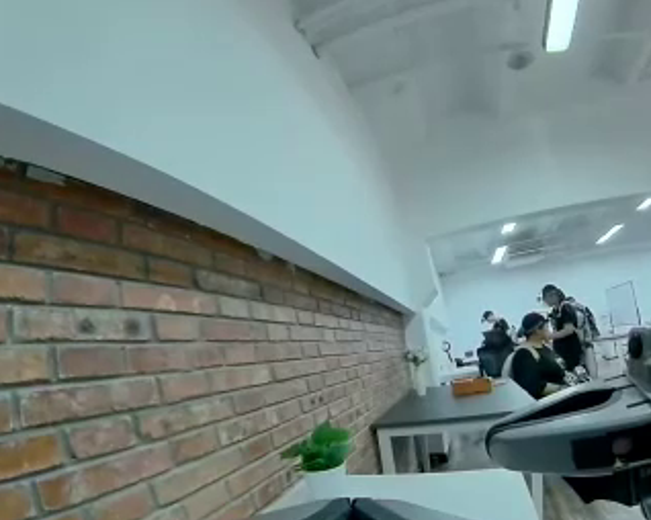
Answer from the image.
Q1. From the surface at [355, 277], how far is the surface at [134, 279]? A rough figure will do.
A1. about 1.0 meters

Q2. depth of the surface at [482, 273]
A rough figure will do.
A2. about 5.1 meters

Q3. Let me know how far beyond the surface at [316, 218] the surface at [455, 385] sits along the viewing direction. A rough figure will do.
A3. about 0.7 meters

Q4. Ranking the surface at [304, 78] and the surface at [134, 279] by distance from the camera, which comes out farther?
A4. the surface at [304, 78]

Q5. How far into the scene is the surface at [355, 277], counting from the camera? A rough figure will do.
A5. about 1.4 meters

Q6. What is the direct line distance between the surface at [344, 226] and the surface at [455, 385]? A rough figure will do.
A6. about 1.3 meters

